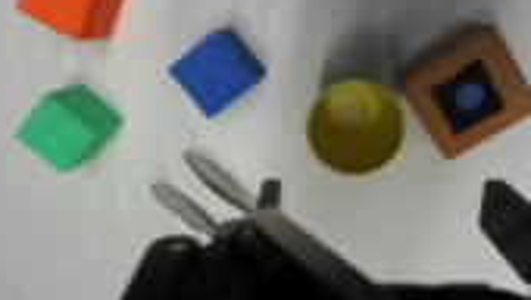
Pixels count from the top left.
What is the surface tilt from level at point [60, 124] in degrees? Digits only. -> 1
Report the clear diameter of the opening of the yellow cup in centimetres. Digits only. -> 6.9
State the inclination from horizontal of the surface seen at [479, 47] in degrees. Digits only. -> 4
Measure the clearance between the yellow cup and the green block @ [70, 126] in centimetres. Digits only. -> 19.2
